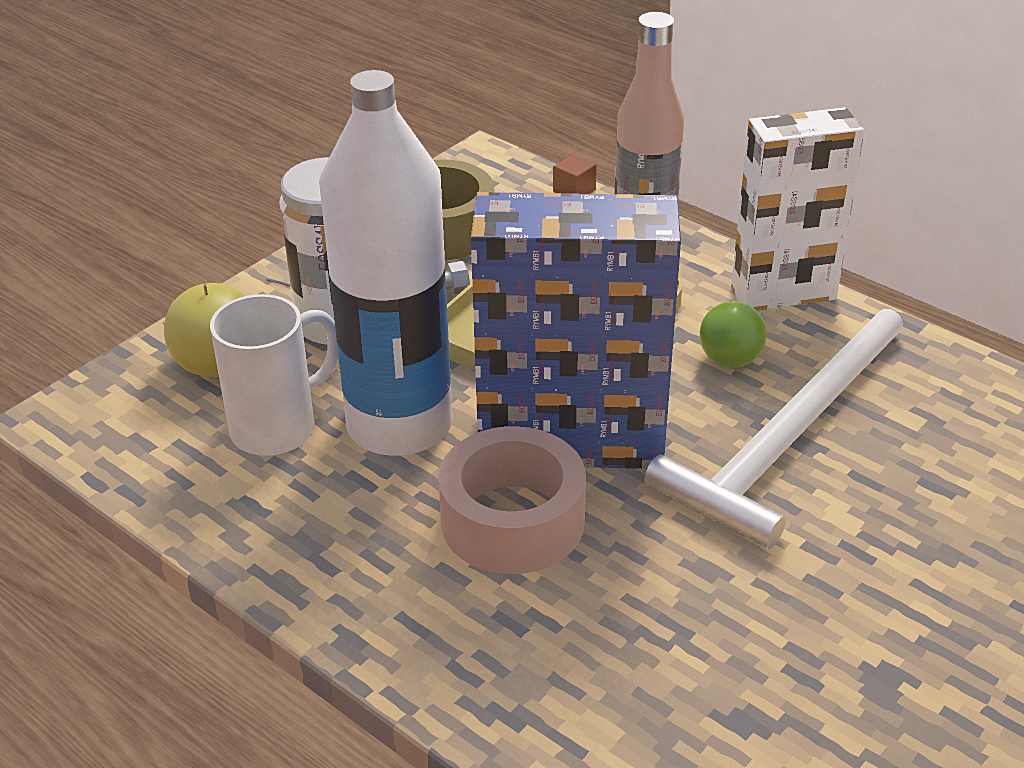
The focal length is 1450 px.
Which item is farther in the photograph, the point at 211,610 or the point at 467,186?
the point at 467,186

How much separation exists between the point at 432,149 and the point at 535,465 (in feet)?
7.573

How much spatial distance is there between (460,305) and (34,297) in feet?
6.068

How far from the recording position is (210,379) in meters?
1.243

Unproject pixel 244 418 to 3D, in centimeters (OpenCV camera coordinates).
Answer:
(-21.1, 2.7, 114.7)

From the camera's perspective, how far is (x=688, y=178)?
10.195 feet

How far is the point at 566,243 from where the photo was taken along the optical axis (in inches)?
40.04

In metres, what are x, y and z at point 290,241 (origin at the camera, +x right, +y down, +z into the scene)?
(-0.186, -0.119, 1.216)

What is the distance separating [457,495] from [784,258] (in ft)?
1.320

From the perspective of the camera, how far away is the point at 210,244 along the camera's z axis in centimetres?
304.9

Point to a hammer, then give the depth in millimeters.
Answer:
(770, 443), 1138 millimeters

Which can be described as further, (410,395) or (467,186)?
(467,186)

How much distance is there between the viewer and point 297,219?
119.3 cm

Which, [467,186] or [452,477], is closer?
[452,477]

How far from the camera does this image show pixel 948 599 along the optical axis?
1044 millimetres

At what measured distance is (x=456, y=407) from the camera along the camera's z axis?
3.976 feet

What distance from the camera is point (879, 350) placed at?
1243 mm

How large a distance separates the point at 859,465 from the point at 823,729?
0.865ft

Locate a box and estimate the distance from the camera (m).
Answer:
(795, 207), 1.245 m
